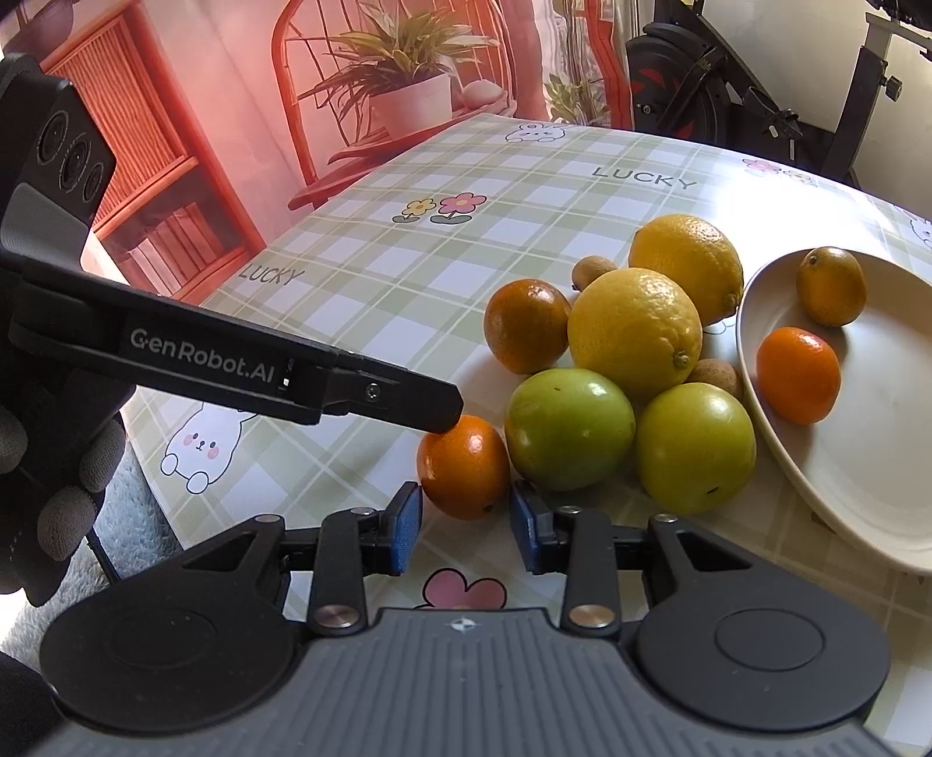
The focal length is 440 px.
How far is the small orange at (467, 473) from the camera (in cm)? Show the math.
Real size ≈ 3.1 cm
Edge pixels: (444, 432), (489, 512)
Size in pixels = √((489 - 444)² + (512 - 432)²) = 92 px
Distance = focal length × real size / size in pixels = 440 × 3.1 / 92 = 14.8 cm
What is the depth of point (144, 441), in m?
0.25
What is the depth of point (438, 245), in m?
0.31
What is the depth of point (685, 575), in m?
0.06
